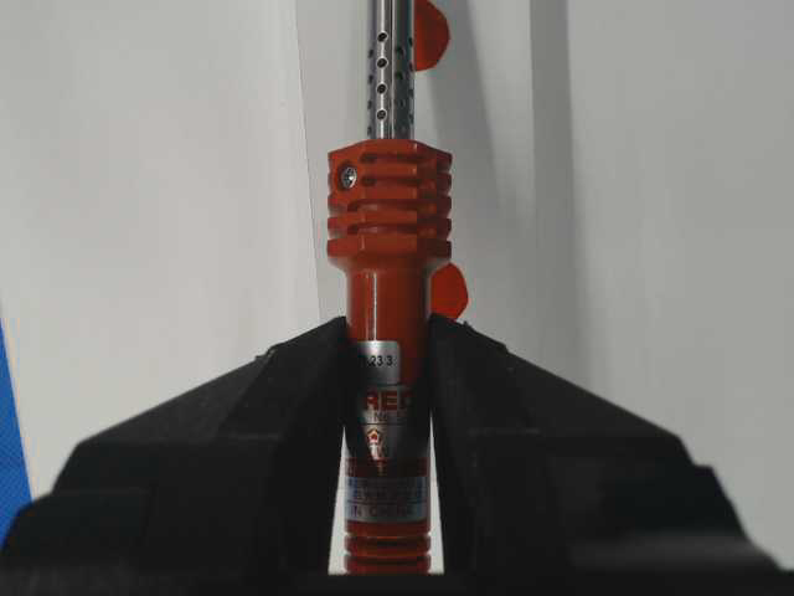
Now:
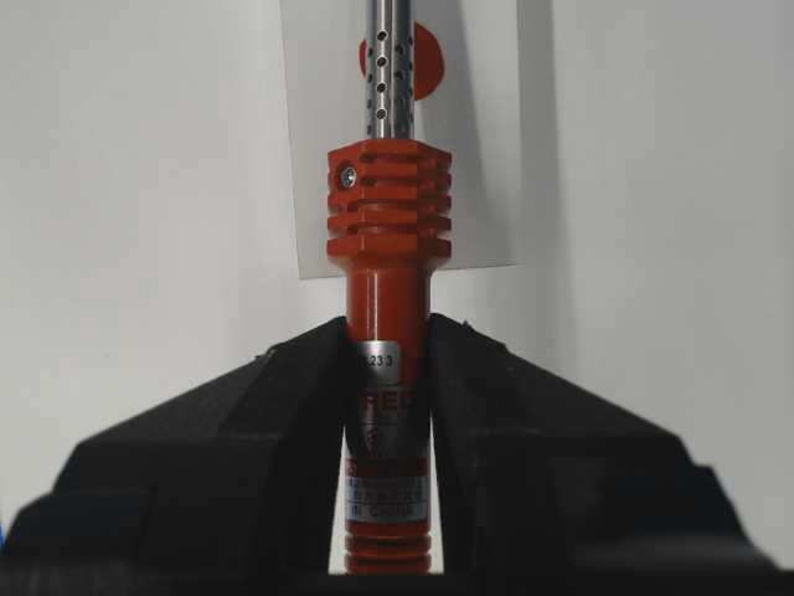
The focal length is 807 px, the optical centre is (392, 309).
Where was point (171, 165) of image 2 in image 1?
[228, 354]
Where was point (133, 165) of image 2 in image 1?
[192, 355]
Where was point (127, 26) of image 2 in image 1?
[184, 227]
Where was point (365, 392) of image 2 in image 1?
moved
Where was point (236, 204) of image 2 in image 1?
hidden
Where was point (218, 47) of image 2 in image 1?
[271, 246]
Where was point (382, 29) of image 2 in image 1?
moved
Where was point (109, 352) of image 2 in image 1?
hidden
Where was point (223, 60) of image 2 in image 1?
[276, 257]
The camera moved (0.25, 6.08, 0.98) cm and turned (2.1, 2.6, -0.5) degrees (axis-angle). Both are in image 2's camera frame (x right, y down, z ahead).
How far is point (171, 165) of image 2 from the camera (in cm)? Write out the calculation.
In image 1: (228, 354)
Lens distortion: small
Without the rotation = (228, 354) rotated by (-2.1, -2.6, 0.5) degrees = (188, 383)
Shift in y = 383 - 165 = 218 px
Pixels from centre = 383 - 309 = 74 px
Depth = (focal length * move down - pixels from centre * move ahead) / shift = (807 * 6.08 - 74 * 0.98) / 218 = (4906.56 - 72.52) / 218 = 4834.04 / 218 = 22.2 cm
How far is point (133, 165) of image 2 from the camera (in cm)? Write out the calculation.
In image 1: (192, 355)
Lens distortion: small
Without the rotation = (192, 355) rotated by (-2.1, -2.6, 0.5) degrees = (152, 384)
Shift in y = 384 - 165 = 219 px
Pixels from centre = 384 - 309 = 75 px
Depth = (focal length * move down - pixels from centre * move ahead) / shift = (807 * 6.08 - 75 * 0.98) / 219 = (4906.56 - 73.5) / 219 = 4833.06 / 219 = 22.1 cm
